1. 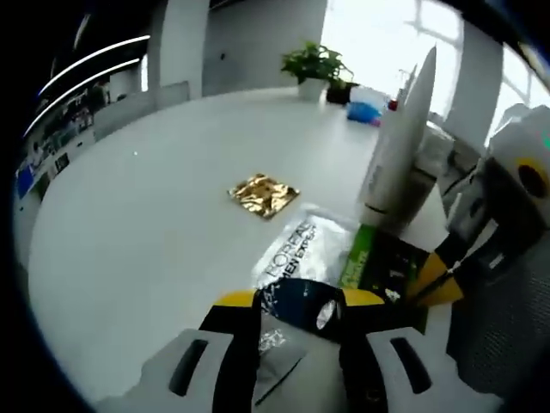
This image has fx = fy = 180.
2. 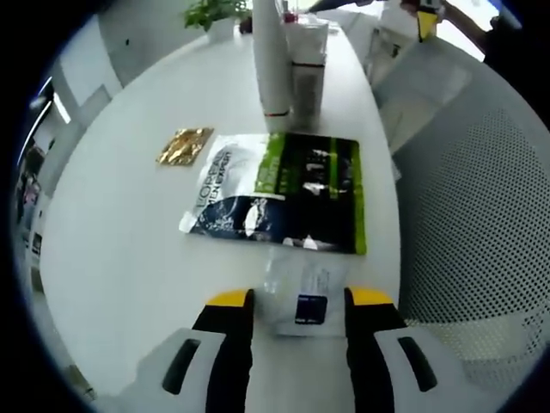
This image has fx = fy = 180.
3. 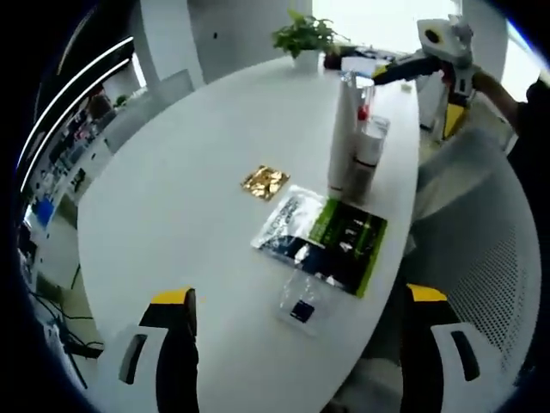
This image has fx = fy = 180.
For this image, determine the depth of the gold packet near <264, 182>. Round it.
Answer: ~12 inches
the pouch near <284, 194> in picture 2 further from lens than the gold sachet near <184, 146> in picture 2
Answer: No
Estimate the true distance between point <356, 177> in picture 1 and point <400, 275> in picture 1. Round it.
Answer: ~6 inches
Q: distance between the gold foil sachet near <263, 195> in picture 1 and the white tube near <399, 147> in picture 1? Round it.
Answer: ~6 inches
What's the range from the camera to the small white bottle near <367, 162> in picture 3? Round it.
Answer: ~8 inches
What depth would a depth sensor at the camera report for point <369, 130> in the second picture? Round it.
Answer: ~7 inches
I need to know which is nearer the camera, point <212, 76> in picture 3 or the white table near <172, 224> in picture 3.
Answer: The white table near <172, 224> in picture 3
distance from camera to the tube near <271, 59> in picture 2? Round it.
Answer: ~4 inches
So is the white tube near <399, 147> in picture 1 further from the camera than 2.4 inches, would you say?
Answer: Yes
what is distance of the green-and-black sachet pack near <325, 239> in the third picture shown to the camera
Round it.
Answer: ~9 inches
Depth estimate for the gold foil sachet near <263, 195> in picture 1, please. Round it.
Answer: ~8 inches
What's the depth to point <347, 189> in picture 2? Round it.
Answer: ~6 inches
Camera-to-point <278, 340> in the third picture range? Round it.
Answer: ~7 inches
